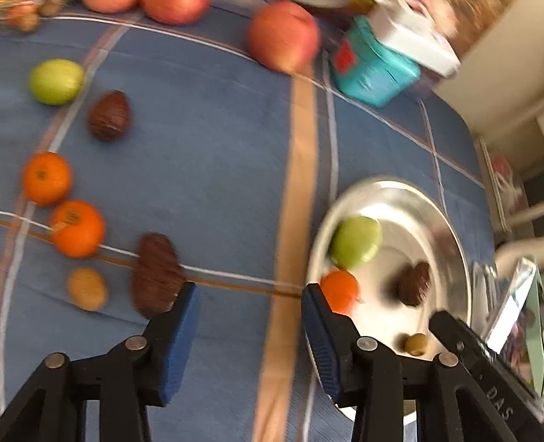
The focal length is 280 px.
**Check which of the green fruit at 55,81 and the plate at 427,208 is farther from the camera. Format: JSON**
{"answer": "plate"}

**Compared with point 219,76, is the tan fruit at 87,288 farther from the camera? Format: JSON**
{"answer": false}

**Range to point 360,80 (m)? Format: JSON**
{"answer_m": 0.280}

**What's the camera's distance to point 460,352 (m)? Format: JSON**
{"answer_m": 0.132}

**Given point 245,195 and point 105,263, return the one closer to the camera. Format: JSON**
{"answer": "point 105,263"}

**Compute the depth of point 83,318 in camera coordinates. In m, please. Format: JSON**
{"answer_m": 0.143}

